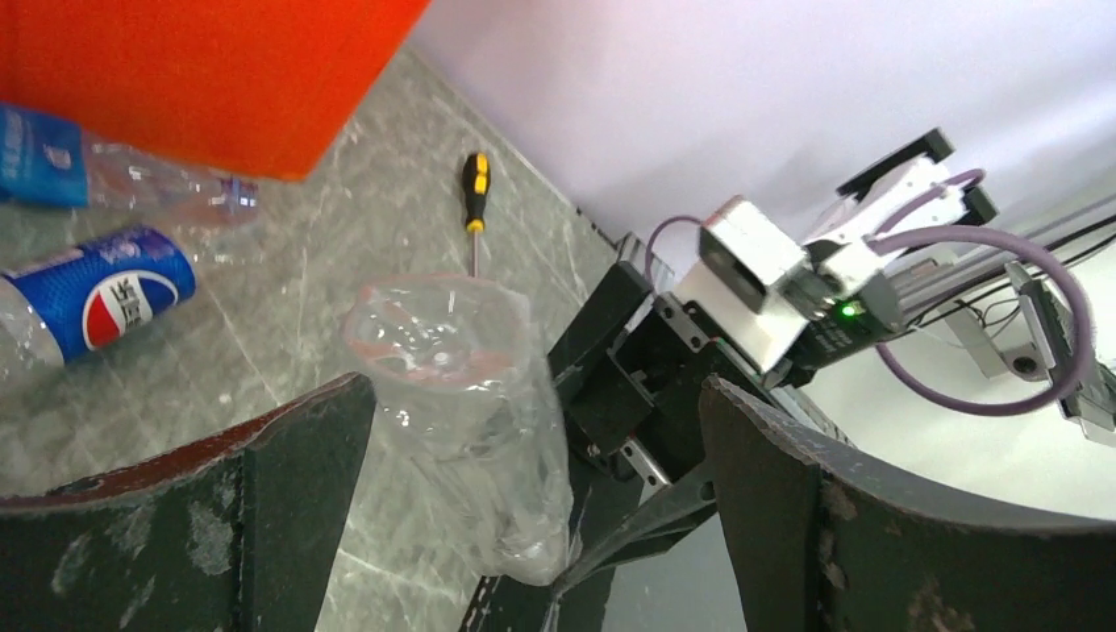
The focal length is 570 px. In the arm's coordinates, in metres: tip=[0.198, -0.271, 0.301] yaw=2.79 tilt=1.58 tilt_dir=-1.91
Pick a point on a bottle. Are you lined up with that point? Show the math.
Bottle: at (83, 295)
Where the gripper would land if lowered vertically: (237, 600)
Gap right in the picture ≈ -0.134 m
Gap up in the picture ≈ 0.114 m
Picture right, in the arm's axes = (cos(yaw), sin(yaw)) = (cos(2.79), sin(2.79)) = (-0.939, 0.344)
Picture up, in the arm's axes = (-sin(yaw), cos(yaw)) = (-0.344, -0.939)
Move = gap right × picture right + gap up × picture up = -0.134 × (-0.939, 0.344) + 0.114 × (-0.344, -0.939) = (0.087, -0.153) m
New position = tip + move = (0.198, -0.271) + (0.087, -0.153) = (0.285, -0.424) m
Length of the move = √(0.087² + (-0.153)²) = 0.176 m
Lined up (within 0.02 m)? 0.176 ≥ 0.02, so no
